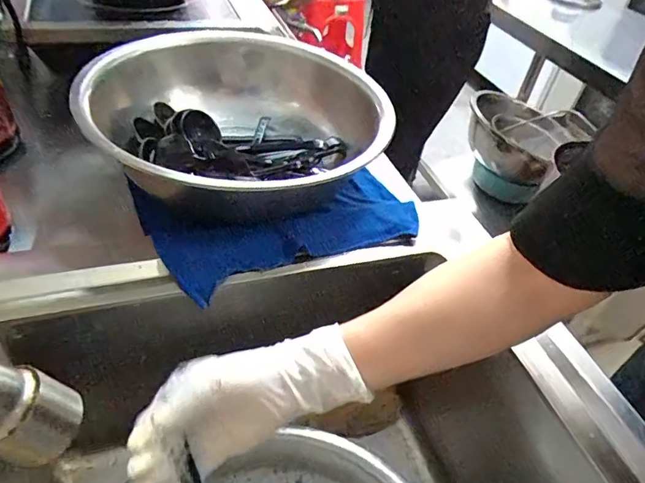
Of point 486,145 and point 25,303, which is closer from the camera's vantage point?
point 25,303

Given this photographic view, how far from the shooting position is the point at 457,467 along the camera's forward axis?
580mm

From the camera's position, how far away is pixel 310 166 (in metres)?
0.59

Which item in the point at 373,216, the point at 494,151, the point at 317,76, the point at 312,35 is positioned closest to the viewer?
the point at 373,216

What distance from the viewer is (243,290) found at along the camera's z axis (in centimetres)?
47.0

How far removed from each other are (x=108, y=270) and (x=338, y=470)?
1.096 feet

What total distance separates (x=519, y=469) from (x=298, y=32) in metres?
1.78

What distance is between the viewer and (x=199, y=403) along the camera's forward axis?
356mm

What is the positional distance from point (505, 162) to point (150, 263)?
4.948ft

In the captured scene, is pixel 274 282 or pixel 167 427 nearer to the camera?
pixel 167 427

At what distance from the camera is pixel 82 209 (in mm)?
690

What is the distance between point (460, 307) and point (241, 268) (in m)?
0.21

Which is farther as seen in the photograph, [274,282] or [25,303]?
[274,282]

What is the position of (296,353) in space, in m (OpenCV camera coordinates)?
(-0.021, 0.090, 0.374)

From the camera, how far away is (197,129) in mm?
597

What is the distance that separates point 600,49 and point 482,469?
84.14 inches

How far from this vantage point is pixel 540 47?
68.25 inches

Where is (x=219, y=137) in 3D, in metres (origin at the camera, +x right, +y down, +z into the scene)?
(-0.137, -0.138, 0.623)

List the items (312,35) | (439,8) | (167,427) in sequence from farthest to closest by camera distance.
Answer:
1. (312,35)
2. (439,8)
3. (167,427)

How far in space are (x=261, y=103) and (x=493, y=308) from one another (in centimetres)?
44.0

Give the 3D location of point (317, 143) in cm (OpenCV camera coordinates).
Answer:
(-0.6, -12.6, 60.1)

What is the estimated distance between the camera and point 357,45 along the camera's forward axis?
2505 millimetres

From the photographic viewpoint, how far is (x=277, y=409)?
369mm
